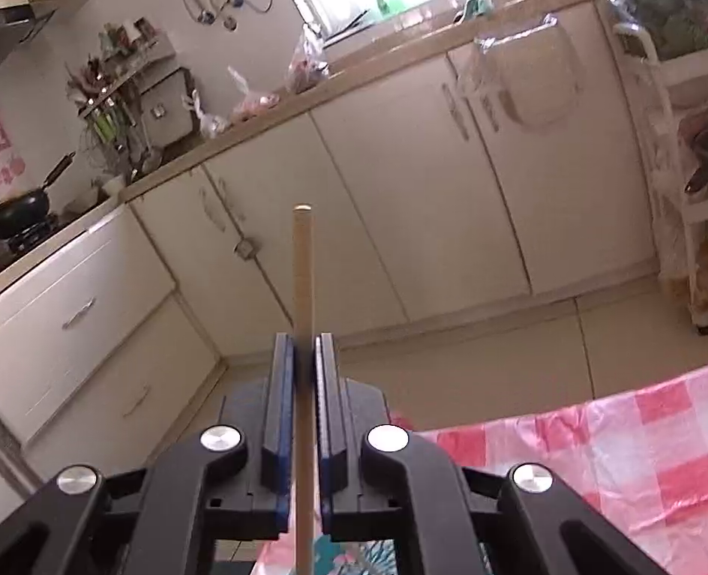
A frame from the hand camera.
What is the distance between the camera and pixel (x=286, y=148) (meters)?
Roughly 1.136 m
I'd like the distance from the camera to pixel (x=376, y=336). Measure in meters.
Roughly 1.418 m
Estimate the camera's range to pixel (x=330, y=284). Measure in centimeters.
Roughly 134.3 cm
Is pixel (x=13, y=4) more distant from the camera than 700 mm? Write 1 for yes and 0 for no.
1
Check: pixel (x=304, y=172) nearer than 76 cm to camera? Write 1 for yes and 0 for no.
0
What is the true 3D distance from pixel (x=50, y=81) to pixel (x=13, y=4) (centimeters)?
Roughly 61.4 cm
